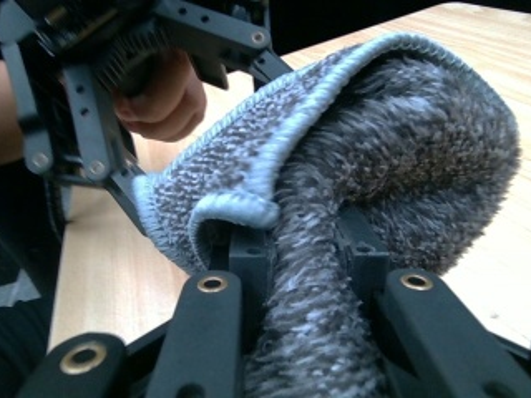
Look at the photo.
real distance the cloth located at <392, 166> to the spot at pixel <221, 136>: 4.5 cm
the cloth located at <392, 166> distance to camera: 9.5 cm
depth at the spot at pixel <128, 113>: 19.1 cm
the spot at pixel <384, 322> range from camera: 7.1 cm
